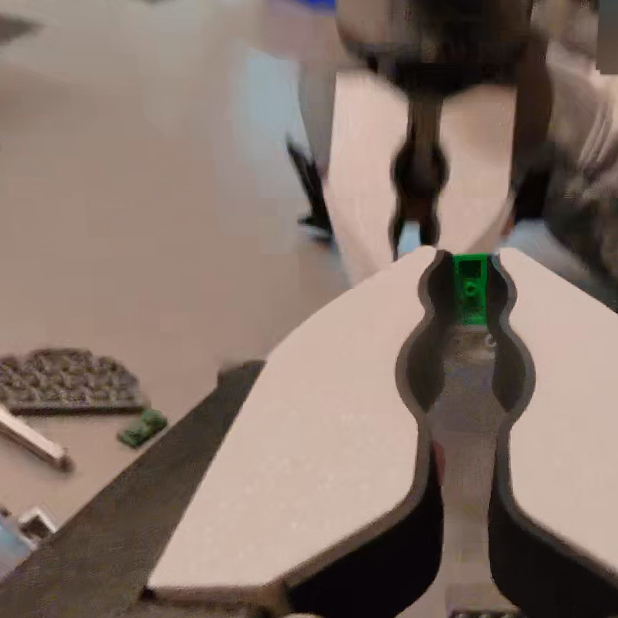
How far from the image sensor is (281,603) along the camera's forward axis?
0.07 metres

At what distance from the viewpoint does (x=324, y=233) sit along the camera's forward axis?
38.7 cm

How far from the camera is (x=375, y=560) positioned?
0.224 ft

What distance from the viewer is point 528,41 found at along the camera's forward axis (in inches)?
8.56

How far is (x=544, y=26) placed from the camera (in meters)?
0.82

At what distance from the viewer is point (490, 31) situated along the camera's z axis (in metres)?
0.22

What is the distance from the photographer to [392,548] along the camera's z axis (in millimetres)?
69
